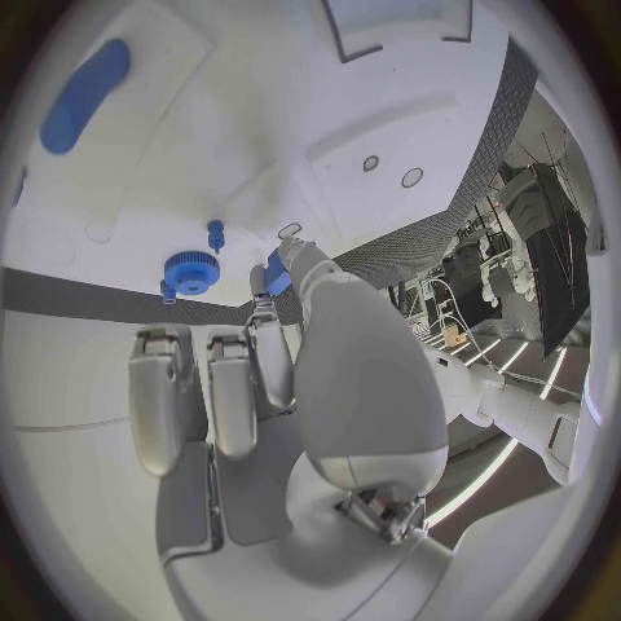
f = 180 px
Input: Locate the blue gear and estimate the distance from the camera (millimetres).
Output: column 192, row 272, 156 mm
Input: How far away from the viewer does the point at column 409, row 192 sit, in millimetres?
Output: 143
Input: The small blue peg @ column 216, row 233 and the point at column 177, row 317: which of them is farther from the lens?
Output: point at column 177, row 317
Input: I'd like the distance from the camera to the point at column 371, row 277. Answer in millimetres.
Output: 417
